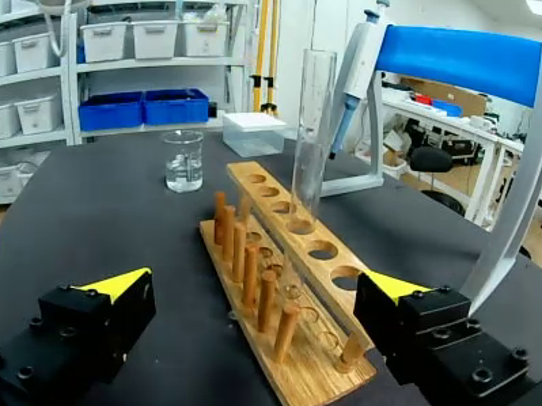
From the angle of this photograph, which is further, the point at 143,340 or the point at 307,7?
the point at 307,7

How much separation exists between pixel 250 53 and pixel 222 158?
4.700ft

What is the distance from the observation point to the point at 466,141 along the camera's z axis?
9.666 feet

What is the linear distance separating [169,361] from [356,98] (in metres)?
0.349

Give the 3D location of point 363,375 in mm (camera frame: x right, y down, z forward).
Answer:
(66, 124, 170)

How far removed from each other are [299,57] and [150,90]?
4.499 feet

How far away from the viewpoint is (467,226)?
379mm

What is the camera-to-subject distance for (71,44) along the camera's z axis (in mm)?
1197

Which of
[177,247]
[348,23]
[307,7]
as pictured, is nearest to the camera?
[177,247]

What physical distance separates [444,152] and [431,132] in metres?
1.735

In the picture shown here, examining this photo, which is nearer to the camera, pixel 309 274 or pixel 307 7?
pixel 309 274

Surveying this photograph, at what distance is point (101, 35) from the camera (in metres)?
1.224

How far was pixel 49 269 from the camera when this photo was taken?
23.9 centimetres

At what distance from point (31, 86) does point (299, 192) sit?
2.395 meters

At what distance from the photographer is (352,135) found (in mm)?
2981

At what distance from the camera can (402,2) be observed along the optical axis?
256.6 cm

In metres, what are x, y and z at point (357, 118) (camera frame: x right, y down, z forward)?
(0.946, -0.889, 2.895)

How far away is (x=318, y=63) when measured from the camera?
0.150 metres

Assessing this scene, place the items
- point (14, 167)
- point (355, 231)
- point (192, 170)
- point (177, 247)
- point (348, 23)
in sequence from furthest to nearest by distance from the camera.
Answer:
1. point (348, 23)
2. point (14, 167)
3. point (192, 170)
4. point (355, 231)
5. point (177, 247)

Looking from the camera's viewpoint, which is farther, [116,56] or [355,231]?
[116,56]

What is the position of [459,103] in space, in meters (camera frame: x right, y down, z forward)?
(2.103, -1.022, 2.516)

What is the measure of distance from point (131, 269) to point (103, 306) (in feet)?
0.748

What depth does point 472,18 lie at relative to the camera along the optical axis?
125.67 inches
